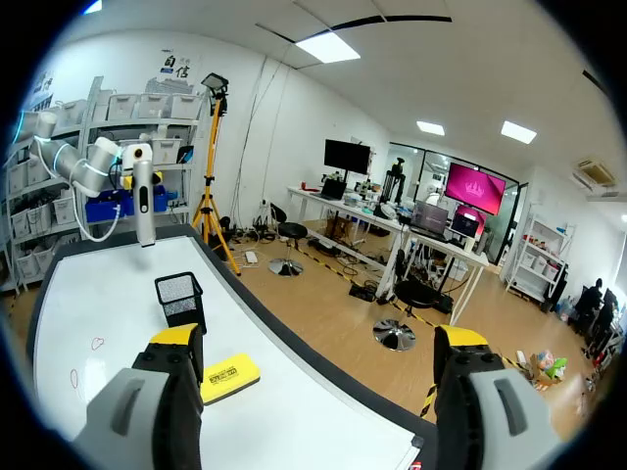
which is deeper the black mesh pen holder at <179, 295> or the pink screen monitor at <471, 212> That's the pink screen monitor.
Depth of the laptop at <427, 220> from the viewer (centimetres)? Somewhere near 174.4 cm.
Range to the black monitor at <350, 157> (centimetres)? The camera is 237.2 cm from the black monitor at <350, 157>.
